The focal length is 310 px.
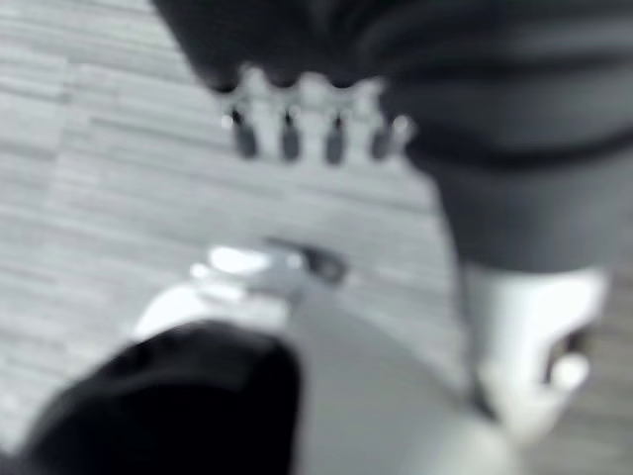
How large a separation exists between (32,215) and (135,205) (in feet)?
0.698

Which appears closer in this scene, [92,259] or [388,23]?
[388,23]

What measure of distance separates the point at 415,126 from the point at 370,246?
1.494 ft

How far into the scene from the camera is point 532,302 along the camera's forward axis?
6.47 inches

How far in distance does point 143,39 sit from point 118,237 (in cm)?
35.1

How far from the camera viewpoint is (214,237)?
574mm

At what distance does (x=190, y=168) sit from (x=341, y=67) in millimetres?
549

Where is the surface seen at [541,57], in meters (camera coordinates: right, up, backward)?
(0.063, 0.057, -0.089)

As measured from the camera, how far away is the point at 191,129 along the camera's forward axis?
0.552 metres

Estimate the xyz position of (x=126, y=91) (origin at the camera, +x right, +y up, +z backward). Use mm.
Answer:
(-350, 290, -551)

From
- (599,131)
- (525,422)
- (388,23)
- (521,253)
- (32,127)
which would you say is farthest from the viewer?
(32,127)

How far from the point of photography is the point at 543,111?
9.8 centimetres

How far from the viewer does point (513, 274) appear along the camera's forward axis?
153mm

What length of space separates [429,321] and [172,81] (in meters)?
0.635

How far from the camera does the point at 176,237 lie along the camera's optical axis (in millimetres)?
574

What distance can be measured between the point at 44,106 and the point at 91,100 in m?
0.095

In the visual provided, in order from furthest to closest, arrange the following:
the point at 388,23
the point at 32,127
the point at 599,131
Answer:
the point at 32,127 > the point at 599,131 > the point at 388,23

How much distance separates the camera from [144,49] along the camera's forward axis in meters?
0.538

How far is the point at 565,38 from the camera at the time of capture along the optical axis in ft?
0.275

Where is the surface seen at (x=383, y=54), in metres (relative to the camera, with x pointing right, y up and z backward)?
(0.015, 0.049, -0.077)

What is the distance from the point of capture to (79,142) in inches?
22.28

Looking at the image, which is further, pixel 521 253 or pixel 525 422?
pixel 525 422
